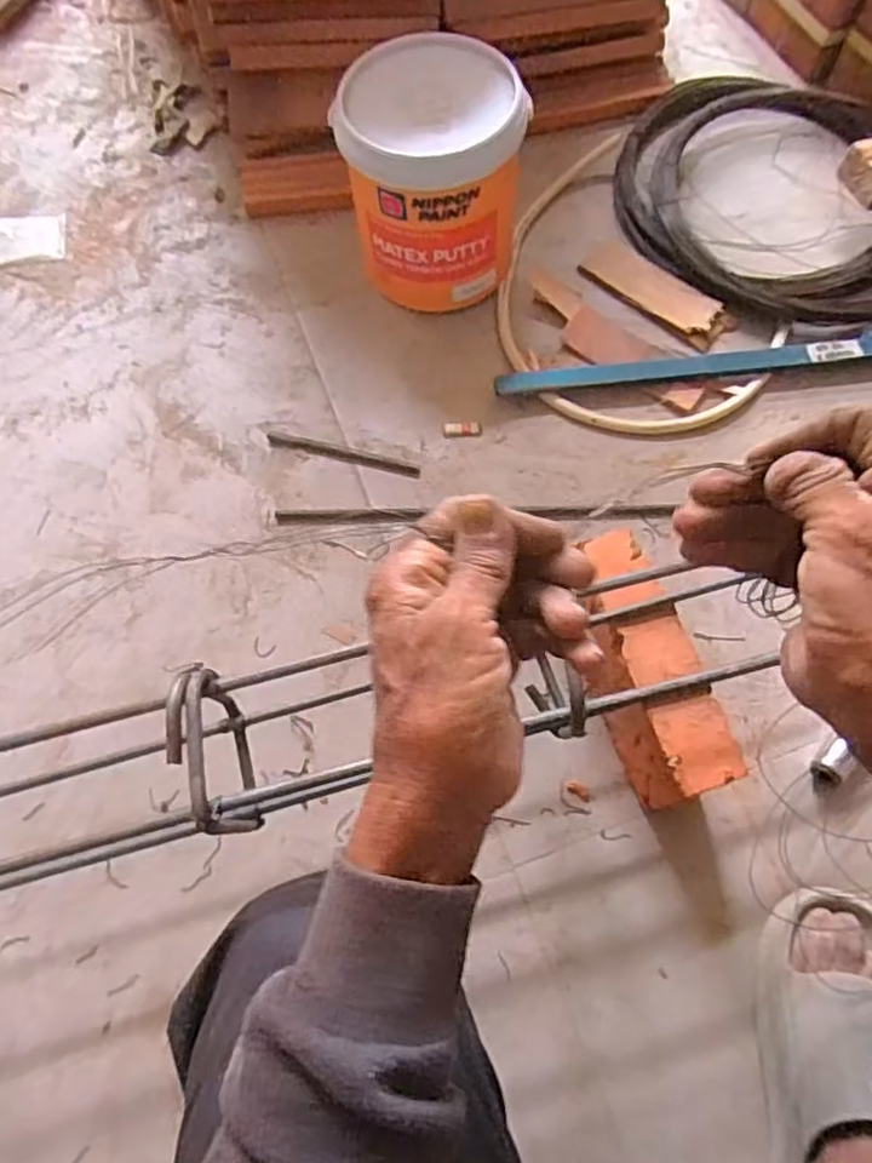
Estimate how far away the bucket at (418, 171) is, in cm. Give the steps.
Endpoints: (430, 31), (430, 313)
Actual span ~ 25.5 cm
Span in pixels = 313 - 31 = 282 px
Focal length ~ 750 px
Distance = focal length * actual span / span in pixels = 750 * 25.5 / 282 = 67.8 cm
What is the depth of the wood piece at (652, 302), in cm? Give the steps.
Endpoints: (590, 252), (719, 334)
Actual span ~ 15.1 cm
Span in pixels = sqrt((719 - 590)**2 + (334 - 252)**2) = 153 px
Distance = focal length * actual span / span in pixels = 750 * 15.1 / 153 = 74.0 cm
